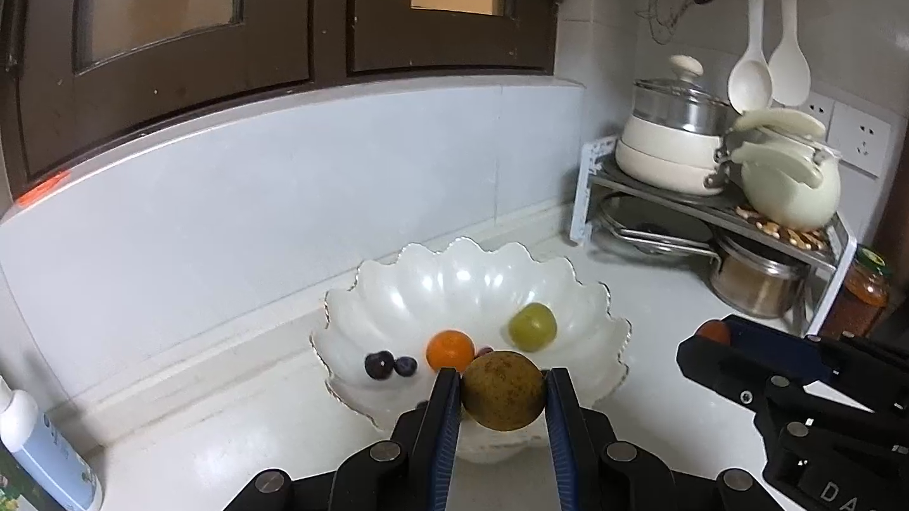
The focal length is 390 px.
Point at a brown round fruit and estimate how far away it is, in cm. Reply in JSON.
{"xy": [501, 385], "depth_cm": 11.2}
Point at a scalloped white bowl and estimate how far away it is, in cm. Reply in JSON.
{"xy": [466, 287], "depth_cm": 45.0}
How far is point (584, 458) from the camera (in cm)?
7.8
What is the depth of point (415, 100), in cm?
37.1
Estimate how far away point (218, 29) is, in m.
0.238
